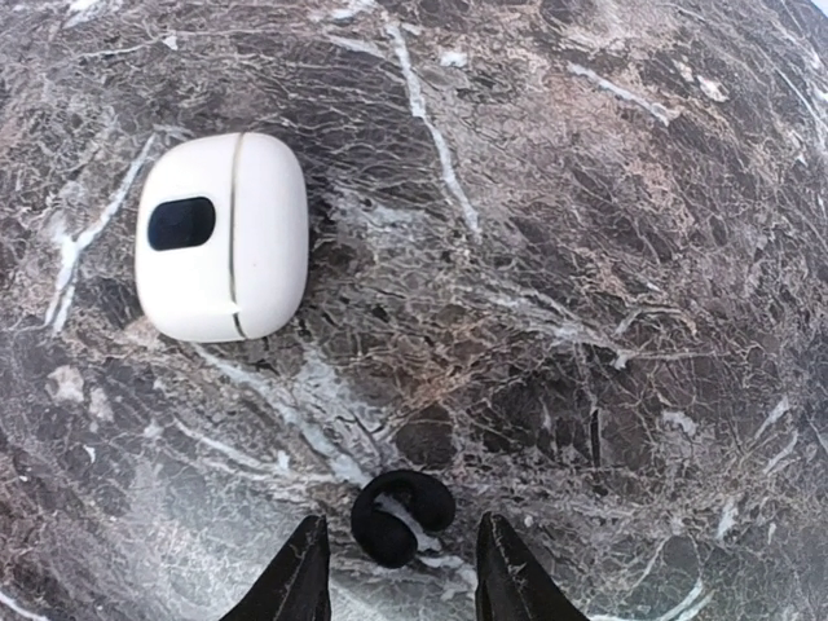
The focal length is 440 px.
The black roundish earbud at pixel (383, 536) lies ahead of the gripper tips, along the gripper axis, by 1.0 cm.
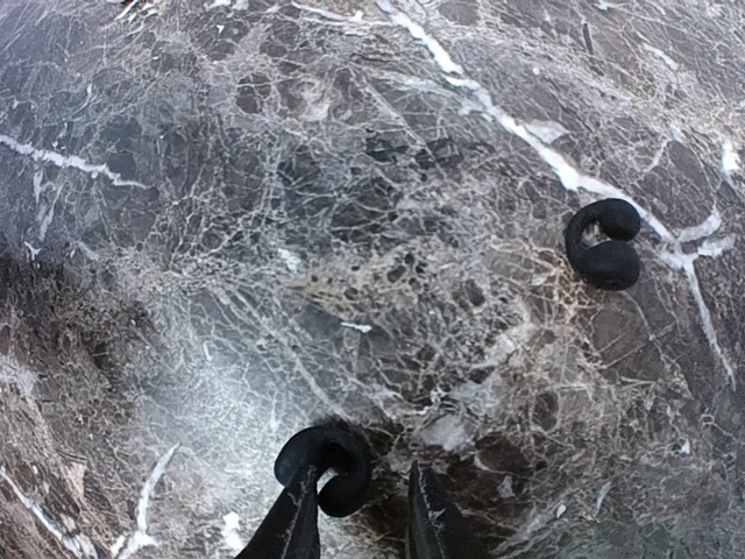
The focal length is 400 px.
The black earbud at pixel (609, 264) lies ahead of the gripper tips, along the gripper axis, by 2.1 cm.
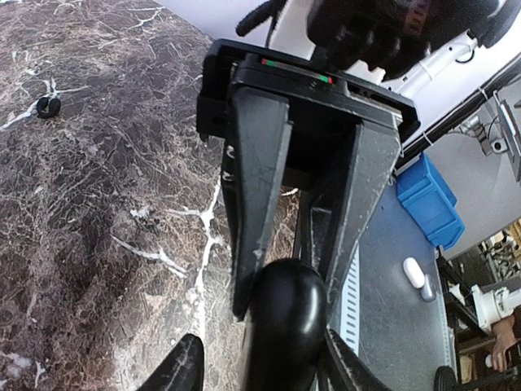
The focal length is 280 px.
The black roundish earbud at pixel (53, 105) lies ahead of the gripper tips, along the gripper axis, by 17.0 cm.
